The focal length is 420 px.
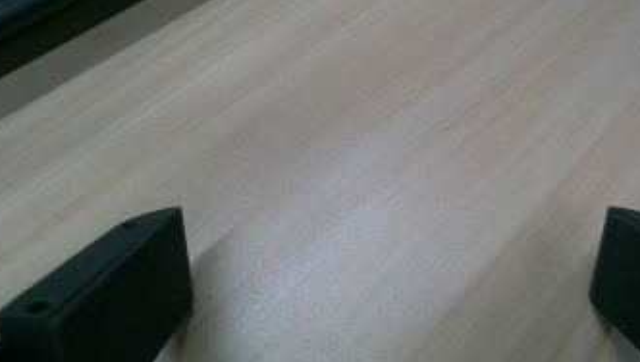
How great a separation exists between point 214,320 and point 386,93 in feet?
0.25

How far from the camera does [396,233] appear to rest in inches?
3.89

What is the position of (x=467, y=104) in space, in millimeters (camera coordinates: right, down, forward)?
(42, -22, 118)

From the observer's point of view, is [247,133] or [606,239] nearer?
[606,239]

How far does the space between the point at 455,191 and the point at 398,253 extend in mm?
23

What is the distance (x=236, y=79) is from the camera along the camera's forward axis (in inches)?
5.08

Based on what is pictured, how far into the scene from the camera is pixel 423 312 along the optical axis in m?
0.09

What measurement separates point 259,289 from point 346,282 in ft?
0.06

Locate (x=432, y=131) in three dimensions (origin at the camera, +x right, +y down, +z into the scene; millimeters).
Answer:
(31, -13, 114)

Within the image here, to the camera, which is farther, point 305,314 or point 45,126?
point 45,126

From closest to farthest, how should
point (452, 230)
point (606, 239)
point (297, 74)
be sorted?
point (606, 239) → point (452, 230) → point (297, 74)

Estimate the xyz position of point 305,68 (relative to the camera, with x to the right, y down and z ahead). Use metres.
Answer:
(-0.004, -0.034, 0.130)

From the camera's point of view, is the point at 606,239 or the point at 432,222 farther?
the point at 432,222

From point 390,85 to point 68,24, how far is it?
0.353 feet

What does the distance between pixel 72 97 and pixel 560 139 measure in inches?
5.49

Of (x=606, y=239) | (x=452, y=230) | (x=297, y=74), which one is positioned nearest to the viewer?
(x=606, y=239)

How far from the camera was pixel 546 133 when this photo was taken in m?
0.11

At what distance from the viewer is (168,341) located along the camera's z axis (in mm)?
86

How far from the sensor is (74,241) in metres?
0.10

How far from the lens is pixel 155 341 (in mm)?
75

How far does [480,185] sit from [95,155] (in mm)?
102

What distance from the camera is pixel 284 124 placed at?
0.12 meters

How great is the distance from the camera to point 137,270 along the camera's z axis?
0.07 meters
